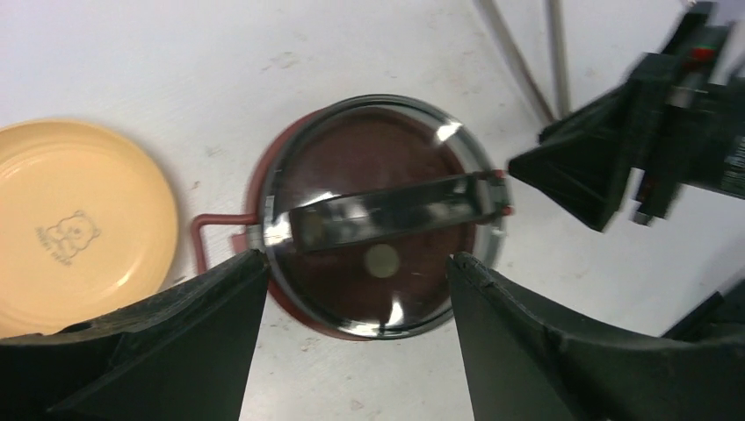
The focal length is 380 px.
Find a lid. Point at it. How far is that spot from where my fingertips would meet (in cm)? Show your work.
Where the fingertips would meet: pixel (357, 258), depth ≈ 14.9 cm
Lid: pixel (399, 145), depth ≈ 22.6 cm
Forward = object depth − fingertip depth = 22.6 − 14.9 = 7.7 cm
Right of the fingertips ≈ 2.2 cm
Down from the fingertips ≈ -5.9 cm
Total distance = √(forward² + right² + down²) = √(7.7² + 2.2² + (-5.9)²) = 9.9 cm
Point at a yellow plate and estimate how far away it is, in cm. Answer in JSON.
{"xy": [89, 218], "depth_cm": 35.0}
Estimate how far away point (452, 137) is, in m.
0.233
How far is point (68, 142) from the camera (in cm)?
34.6
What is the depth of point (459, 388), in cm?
40.7
